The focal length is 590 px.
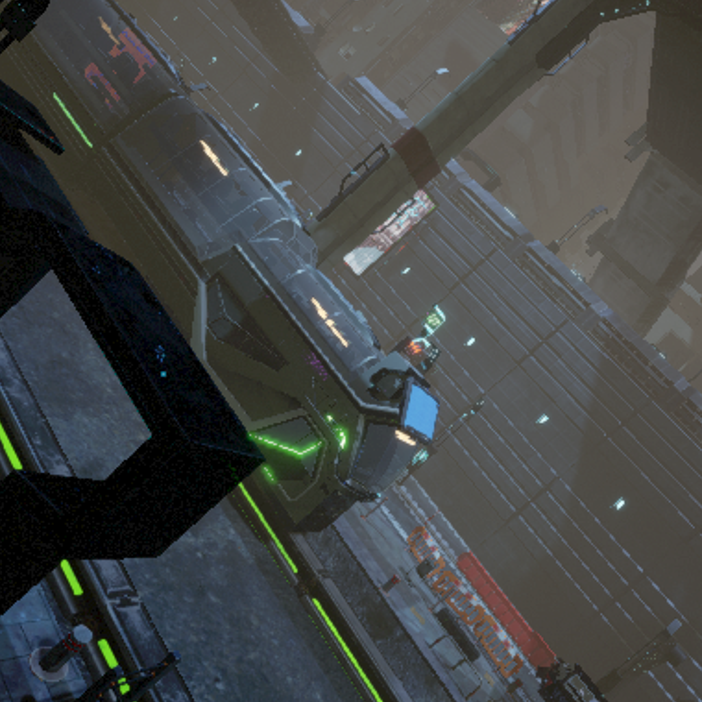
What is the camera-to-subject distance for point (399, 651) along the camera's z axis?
1498 cm

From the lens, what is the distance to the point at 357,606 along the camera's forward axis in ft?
51.3

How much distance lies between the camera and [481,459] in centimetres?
3021

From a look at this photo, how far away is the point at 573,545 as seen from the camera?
27031mm

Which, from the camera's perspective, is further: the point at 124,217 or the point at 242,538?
the point at 124,217

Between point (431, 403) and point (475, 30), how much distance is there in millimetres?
47428

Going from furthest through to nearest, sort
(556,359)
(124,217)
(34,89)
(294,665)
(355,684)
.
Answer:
(556,359) → (34,89) → (124,217) → (355,684) → (294,665)

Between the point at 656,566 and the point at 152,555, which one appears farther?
the point at 656,566

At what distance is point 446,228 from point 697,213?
44.6 ft

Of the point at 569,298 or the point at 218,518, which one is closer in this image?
the point at 218,518

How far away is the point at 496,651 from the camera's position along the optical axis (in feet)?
65.0

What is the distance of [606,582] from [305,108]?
1380 inches

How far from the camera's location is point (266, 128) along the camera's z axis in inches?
1712

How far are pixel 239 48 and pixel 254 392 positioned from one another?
38.4 m

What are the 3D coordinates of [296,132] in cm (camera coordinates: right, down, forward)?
(-327, -1446, 4233)

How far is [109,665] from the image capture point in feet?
28.6

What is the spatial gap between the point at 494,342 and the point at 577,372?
4867 mm

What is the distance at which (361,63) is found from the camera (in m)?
58.6

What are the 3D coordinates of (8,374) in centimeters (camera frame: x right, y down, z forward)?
(-599, 50, 1158)

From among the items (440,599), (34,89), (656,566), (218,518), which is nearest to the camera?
(218,518)

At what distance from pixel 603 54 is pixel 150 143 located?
1724 inches

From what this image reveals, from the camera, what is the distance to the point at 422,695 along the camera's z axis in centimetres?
1431

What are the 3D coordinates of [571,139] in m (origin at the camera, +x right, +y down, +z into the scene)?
(19.95, -18.69, 52.44)
